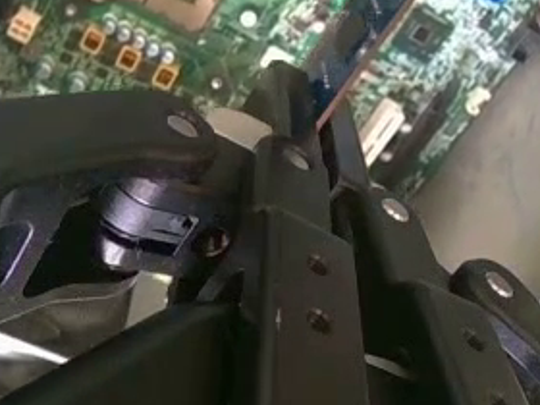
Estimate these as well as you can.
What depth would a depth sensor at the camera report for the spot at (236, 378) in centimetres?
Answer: 7.9 centimeters
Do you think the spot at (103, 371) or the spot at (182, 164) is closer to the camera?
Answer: The spot at (103, 371)
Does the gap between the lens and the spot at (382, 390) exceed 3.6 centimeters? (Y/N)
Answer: Y
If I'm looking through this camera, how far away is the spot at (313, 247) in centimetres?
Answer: 9.6 centimeters
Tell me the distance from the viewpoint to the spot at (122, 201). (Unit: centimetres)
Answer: 10.8 centimeters
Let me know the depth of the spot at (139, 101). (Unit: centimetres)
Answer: 11.1 centimeters
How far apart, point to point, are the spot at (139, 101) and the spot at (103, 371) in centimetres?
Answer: 4.9 centimeters
